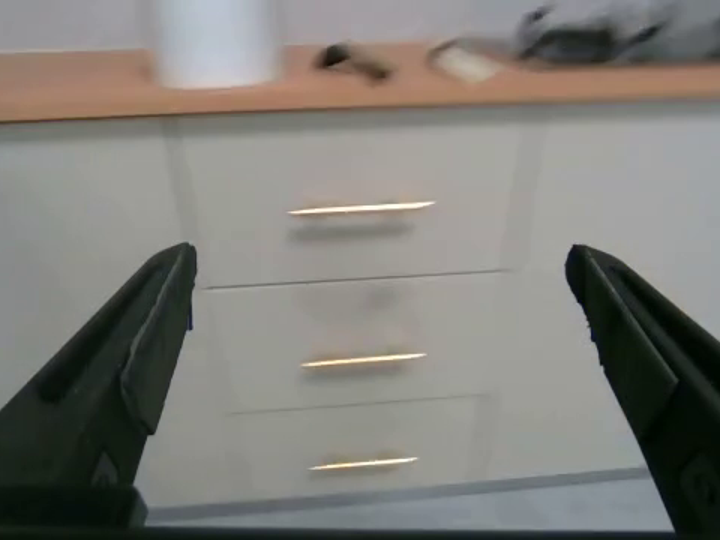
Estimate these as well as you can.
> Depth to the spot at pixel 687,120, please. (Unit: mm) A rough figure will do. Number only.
616
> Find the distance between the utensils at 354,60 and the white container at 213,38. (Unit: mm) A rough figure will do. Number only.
200
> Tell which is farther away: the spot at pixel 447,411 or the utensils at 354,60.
spot at pixel 447,411
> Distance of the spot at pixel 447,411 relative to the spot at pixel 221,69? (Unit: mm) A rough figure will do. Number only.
640
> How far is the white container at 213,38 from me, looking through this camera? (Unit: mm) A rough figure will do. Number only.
505
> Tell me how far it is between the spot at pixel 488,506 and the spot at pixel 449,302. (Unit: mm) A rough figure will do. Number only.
476
